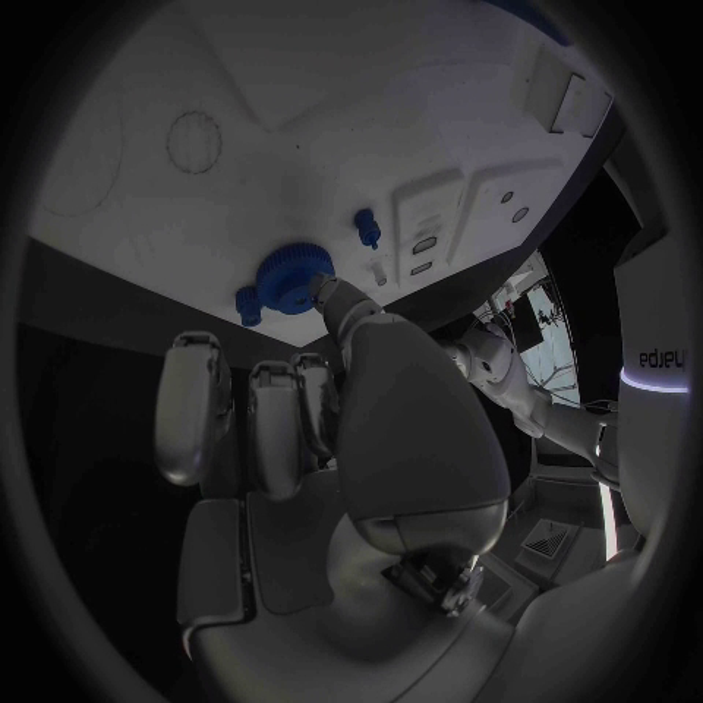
The distance from the camera to the point at (x=387, y=157) is 8.8 centimeters.
The distance separating the point at (x=473, y=211) and the point at (x=387, y=157) is roughly 9.7 centimeters.
The point at (x=473, y=211) has a depth from the camera of 13.2 centimeters.
For the point at (x=271, y=258) versus the point at (x=259, y=211), the deeper object is the point at (x=271, y=258).
The depth of the point at (x=440, y=311) is 43.4 centimeters.
As far as I can tell, the point at (x=246, y=226) is 9.7 centimeters from the camera.
From the lens, the point at (x=302, y=196) is about 9.6 centimeters away.
Measured in 3D, the distance from the point at (x=246, y=226) to the point at (x=259, y=211) is 1.1 centimeters.
